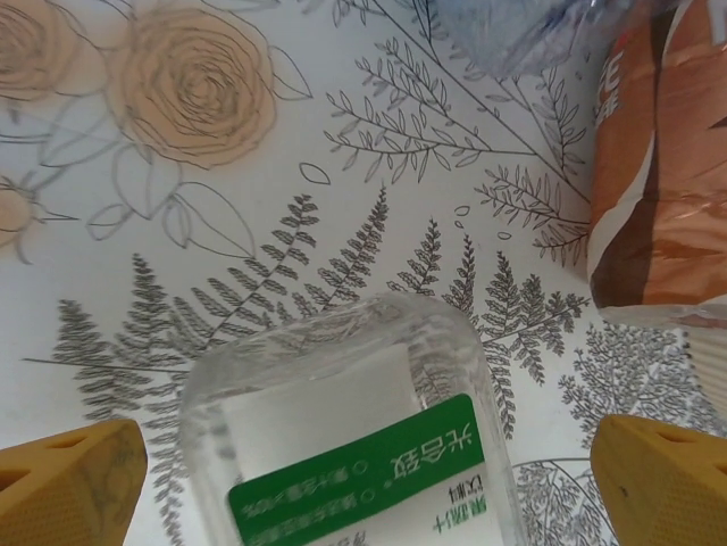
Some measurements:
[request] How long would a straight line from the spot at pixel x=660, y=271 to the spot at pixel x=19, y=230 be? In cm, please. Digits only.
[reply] 15.1
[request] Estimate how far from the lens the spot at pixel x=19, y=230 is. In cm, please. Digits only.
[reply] 10.3
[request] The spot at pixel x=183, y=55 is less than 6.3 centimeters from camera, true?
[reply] no
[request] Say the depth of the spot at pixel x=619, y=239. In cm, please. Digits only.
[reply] 11.5
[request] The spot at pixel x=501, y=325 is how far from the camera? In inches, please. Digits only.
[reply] 5.7
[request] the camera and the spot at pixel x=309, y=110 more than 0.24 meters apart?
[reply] no
